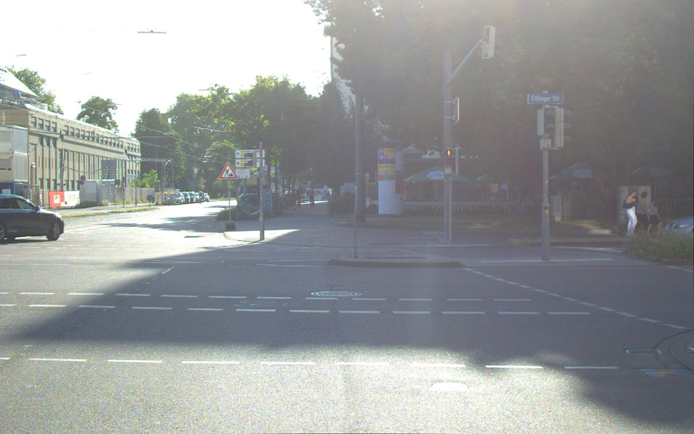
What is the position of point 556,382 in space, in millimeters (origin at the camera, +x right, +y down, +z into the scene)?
(1844, 1469, 10812)

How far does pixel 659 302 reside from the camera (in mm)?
18052

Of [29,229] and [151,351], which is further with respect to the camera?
[29,229]

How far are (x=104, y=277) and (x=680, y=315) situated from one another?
9.94 m

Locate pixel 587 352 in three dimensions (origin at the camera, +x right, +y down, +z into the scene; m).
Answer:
(2.50, 1.43, 12.76)

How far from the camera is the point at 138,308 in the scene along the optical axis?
54.0 ft

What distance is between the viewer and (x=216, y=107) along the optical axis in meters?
79.0

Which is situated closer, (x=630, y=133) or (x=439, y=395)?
(x=439, y=395)

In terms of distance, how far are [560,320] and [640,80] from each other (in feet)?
95.0

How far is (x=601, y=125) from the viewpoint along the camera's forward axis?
42.9 m

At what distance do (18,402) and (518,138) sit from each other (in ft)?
130

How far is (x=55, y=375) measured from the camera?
1048 centimetres

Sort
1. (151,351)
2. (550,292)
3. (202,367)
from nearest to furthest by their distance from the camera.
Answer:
(202,367), (151,351), (550,292)

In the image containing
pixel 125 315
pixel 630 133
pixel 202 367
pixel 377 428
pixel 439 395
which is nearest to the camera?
pixel 377 428

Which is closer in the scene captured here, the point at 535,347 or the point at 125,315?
the point at 535,347

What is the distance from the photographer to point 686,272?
22954mm

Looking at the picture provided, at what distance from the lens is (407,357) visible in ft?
39.7

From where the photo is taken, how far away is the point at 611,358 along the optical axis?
12.3 metres

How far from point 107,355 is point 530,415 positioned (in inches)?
181

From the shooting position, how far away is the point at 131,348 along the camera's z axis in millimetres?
12467

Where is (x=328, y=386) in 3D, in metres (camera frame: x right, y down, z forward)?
(-0.13, 1.42, 10.16)

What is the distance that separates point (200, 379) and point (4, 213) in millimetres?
27757

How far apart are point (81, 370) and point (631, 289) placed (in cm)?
1130
